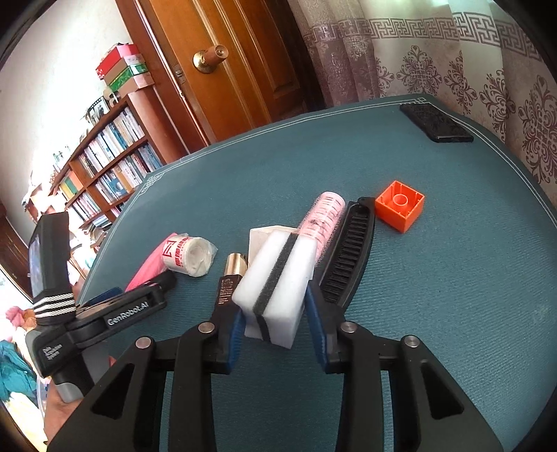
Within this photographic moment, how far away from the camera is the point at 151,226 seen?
0.311 m

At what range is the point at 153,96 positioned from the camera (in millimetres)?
865

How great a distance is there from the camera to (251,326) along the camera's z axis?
0.337 ft

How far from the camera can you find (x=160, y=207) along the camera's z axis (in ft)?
1.132

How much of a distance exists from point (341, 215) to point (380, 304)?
0.079m

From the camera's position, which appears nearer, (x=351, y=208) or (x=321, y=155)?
(x=351, y=208)

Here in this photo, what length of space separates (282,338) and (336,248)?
7.6cm

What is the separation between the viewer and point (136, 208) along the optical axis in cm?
39.5

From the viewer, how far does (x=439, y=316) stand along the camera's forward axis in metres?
0.100

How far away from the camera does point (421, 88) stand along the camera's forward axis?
1.059 ft

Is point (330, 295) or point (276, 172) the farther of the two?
point (276, 172)

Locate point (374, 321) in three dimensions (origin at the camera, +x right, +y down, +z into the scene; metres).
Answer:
(0.064, 0.057, 0.118)

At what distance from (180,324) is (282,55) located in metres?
0.847

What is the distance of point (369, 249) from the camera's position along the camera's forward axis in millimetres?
148

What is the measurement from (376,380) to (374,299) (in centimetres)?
8.9

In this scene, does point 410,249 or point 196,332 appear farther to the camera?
point 410,249

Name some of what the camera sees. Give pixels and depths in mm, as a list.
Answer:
- black comb (348, 257): 142 mm

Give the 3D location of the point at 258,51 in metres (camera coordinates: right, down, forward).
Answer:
(-0.055, -0.581, 0.504)
